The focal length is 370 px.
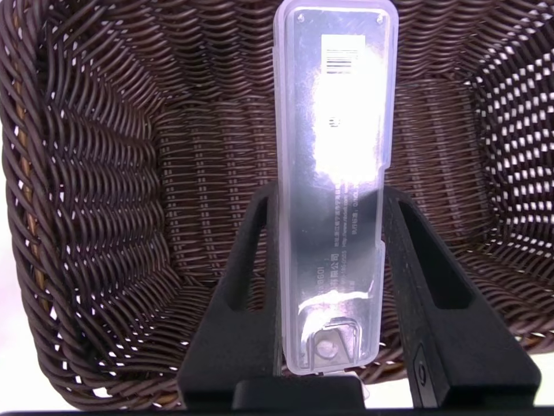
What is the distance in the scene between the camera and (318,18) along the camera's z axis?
0.445 feet

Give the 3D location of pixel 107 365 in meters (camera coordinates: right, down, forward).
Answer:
(-0.074, 0.069, 0.167)

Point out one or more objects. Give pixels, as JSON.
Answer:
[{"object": "clear plastic box", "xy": [330, 231]}]

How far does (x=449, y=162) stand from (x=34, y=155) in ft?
0.824

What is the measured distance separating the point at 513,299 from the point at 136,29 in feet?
0.813

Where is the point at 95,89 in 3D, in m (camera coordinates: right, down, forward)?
(-0.095, -0.062, 0.202)

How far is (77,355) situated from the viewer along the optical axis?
160 mm

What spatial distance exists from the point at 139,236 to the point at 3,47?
0.113m

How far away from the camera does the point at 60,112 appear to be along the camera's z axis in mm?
179

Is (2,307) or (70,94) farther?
(2,307)

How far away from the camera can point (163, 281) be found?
239mm

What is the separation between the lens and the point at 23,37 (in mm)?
165

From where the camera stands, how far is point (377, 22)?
13.8 cm

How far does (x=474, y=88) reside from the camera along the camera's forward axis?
0.263 metres

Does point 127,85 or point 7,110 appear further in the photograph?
point 127,85

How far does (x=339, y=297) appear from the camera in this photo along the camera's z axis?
0.545 ft

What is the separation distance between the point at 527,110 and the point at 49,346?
11.45 inches

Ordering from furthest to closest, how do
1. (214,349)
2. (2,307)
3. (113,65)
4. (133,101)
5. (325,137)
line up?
(2,307)
(133,101)
(113,65)
(325,137)
(214,349)
